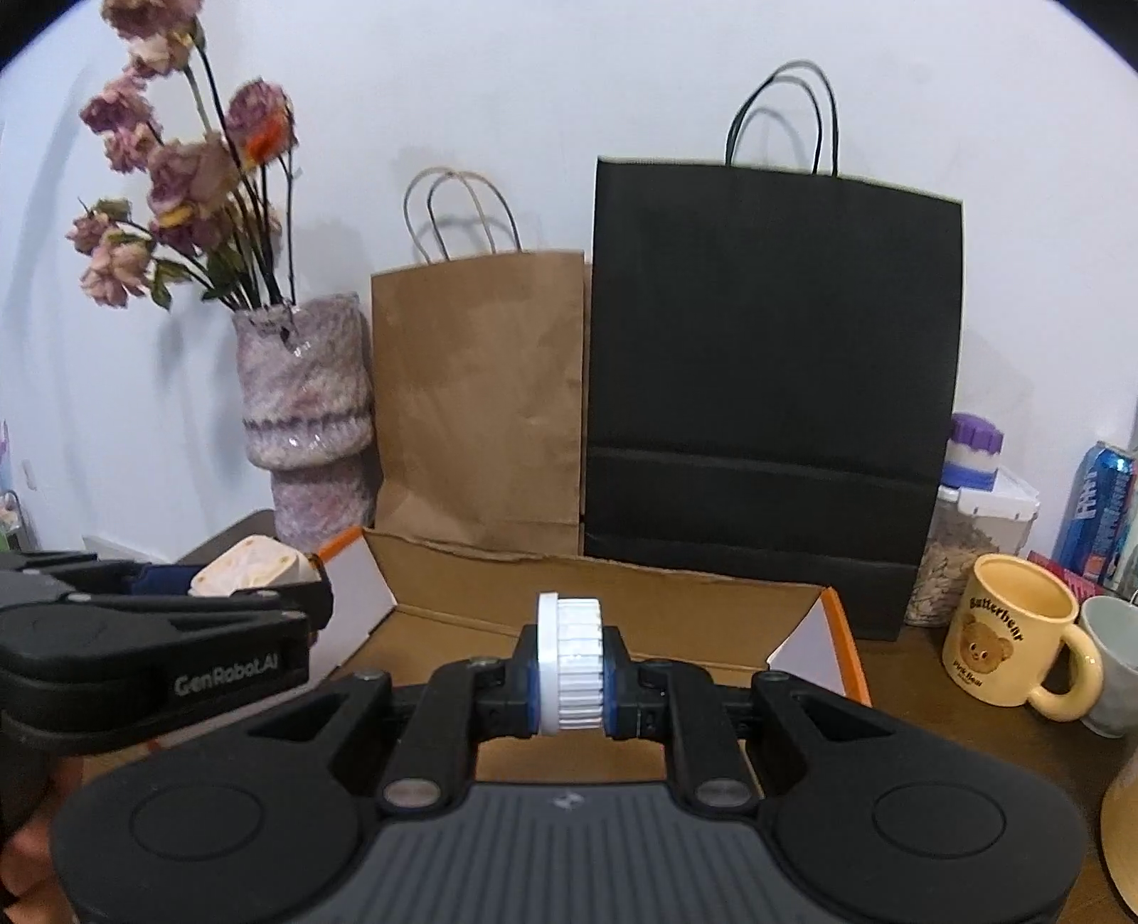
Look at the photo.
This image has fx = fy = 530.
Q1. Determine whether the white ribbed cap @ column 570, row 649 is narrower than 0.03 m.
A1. yes

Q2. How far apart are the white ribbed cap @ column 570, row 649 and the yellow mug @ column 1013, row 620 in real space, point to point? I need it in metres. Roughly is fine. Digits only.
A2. 0.33

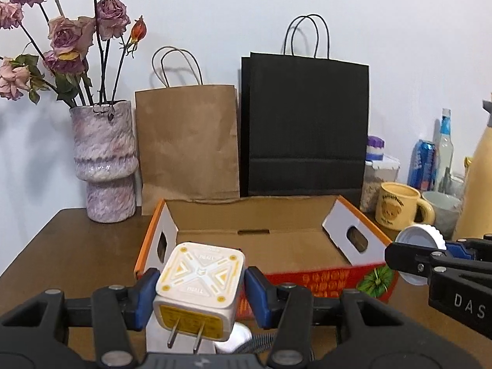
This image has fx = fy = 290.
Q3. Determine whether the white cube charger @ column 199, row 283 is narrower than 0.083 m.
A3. yes

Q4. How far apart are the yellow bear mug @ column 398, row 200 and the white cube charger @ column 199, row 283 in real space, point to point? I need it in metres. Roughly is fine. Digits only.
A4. 0.55

